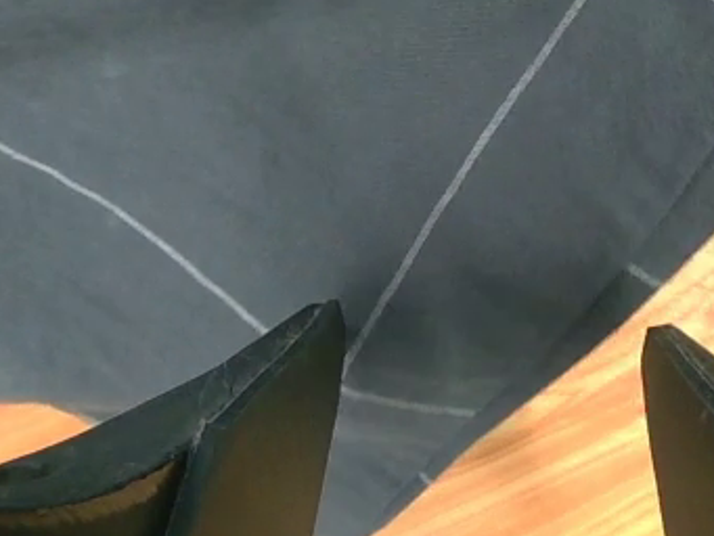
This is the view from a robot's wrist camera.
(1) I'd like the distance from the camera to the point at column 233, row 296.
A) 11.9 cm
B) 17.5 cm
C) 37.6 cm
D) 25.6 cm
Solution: B)
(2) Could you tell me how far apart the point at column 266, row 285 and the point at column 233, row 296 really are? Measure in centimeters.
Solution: 0.8 cm
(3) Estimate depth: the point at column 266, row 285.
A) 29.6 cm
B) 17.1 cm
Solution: B)
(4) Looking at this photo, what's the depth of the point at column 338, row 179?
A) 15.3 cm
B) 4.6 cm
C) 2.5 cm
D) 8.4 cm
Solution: A)
